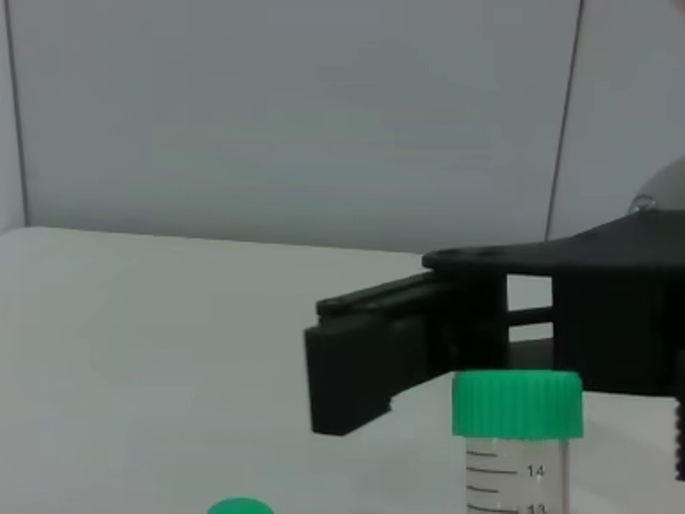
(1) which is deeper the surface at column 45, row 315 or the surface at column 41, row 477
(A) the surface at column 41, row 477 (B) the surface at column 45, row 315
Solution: B
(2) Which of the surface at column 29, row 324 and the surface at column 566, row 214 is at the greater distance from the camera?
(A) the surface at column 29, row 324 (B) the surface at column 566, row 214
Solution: B
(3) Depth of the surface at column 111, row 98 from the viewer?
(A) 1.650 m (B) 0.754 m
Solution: B
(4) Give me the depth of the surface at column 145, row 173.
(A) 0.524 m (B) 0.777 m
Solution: B
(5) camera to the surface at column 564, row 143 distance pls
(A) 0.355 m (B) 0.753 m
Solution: B
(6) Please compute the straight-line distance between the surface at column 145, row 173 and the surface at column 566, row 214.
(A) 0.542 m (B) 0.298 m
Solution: B
